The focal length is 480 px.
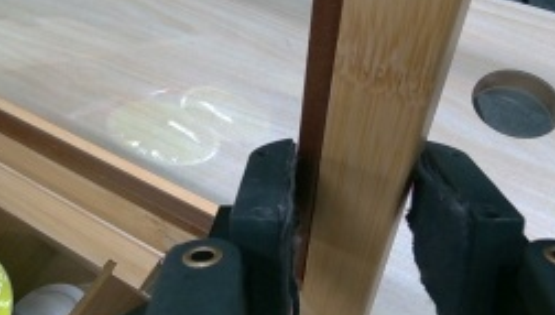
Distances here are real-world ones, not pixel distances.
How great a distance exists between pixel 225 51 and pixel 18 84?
5.22 inches

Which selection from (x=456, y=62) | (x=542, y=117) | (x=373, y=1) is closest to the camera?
(x=373, y=1)

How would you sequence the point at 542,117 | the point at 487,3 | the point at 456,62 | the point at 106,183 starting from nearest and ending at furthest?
the point at 106,183, the point at 542,117, the point at 456,62, the point at 487,3

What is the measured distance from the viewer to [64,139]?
169 millimetres

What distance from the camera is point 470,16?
30.6 cm

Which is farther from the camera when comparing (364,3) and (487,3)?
(487,3)

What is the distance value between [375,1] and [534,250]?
0.04 metres

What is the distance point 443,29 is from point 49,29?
1.112ft

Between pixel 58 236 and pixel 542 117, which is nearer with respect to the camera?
pixel 58 236

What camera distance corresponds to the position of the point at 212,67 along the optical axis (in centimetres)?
30.4

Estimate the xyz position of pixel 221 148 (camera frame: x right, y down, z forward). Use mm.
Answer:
(-30, -5, 270)

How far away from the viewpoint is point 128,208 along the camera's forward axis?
15.7 centimetres

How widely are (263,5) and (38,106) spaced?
6.21 inches

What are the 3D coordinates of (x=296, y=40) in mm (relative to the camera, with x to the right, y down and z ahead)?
(13, -76, 310)

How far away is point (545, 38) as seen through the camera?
28.8 cm

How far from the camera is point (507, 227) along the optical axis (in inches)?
2.60

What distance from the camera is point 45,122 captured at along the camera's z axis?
0.17m

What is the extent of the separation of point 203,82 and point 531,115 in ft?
0.64

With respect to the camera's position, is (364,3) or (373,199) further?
(373,199)

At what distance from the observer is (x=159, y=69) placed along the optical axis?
1.012ft

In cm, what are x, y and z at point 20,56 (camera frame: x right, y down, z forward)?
(-17.0, -6.8, 32.8)

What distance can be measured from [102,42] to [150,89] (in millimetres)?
59

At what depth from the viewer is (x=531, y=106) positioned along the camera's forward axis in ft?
0.88
